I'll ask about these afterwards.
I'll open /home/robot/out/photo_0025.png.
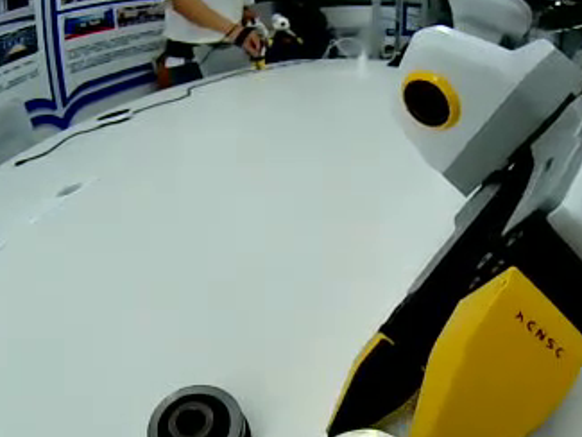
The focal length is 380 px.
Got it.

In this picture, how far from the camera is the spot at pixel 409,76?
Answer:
14.4 cm
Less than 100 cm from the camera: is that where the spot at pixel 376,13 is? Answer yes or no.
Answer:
no
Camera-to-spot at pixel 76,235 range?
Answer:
33.3 cm
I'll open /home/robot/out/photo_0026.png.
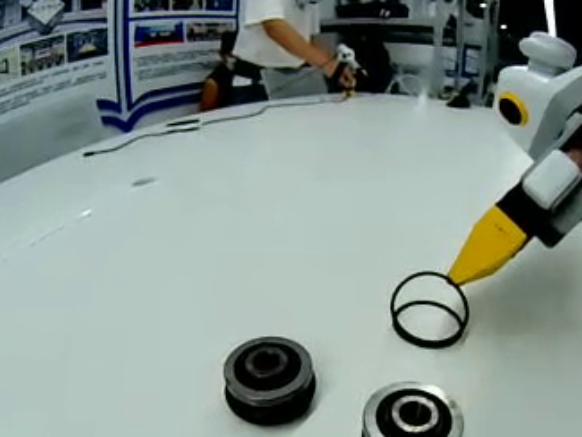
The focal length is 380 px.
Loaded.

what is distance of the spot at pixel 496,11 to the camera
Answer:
308.5 cm
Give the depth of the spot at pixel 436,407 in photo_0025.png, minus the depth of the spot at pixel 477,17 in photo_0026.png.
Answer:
-287.3 cm
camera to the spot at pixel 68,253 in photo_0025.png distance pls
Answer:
30.4 cm
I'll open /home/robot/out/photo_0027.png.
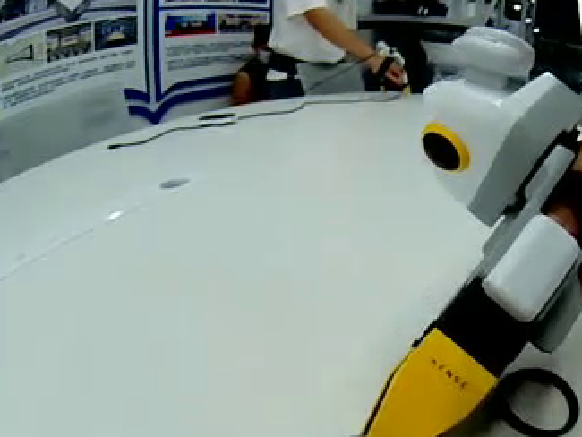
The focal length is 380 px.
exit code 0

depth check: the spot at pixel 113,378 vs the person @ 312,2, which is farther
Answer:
the person @ 312,2
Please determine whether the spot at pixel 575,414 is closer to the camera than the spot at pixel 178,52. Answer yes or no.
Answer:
yes
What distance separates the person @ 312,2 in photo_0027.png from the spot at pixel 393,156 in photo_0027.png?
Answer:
102.0 cm
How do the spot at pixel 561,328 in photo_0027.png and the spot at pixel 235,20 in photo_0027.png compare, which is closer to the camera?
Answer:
the spot at pixel 561,328 in photo_0027.png
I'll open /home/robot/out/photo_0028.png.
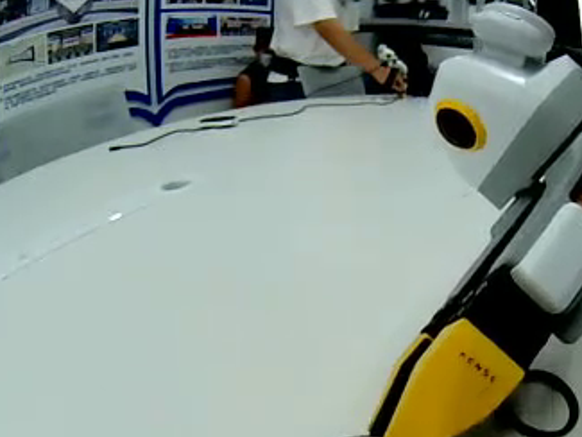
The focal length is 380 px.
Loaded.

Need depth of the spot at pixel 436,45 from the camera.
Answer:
237.7 cm
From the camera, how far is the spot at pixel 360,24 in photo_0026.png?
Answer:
237.7 cm
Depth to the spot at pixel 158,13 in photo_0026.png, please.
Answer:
213.1 cm
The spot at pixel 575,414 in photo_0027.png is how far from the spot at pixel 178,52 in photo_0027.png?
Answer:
252.0 cm
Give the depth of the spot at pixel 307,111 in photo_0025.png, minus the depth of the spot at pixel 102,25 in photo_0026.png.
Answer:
-122.4 cm
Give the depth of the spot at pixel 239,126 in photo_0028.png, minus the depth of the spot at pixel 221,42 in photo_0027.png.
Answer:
-150.7 cm
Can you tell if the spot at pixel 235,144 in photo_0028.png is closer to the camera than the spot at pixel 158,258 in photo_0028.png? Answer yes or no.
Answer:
no
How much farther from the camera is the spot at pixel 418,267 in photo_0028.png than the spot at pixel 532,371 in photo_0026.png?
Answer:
10.2 cm
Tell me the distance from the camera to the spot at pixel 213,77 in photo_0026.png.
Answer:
253.7 cm
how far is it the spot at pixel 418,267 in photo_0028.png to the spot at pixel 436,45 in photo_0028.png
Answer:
263.2 cm
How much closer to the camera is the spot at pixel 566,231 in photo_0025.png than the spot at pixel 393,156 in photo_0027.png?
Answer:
47.2 cm
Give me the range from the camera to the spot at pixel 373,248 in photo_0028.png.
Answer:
29.4 cm
